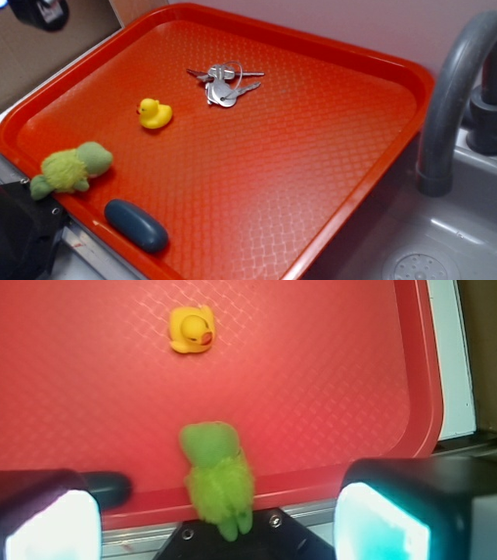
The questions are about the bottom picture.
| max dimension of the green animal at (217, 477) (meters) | 0.07 |
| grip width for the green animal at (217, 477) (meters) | 0.04 |
